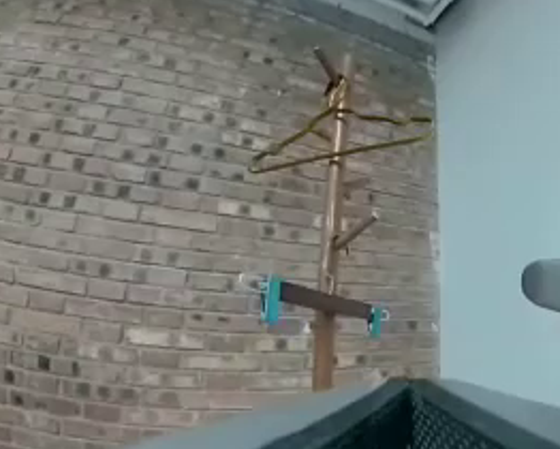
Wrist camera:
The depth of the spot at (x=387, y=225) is 1137 mm.
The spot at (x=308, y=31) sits 1258 mm from the camera.
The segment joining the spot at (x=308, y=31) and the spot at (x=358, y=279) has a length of 1028 mm.
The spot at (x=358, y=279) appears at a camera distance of 1074 mm.
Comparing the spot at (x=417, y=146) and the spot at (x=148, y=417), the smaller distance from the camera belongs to the spot at (x=148, y=417).
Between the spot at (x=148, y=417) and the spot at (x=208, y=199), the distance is 663 mm.
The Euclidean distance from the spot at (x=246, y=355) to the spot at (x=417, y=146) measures 1024 mm.
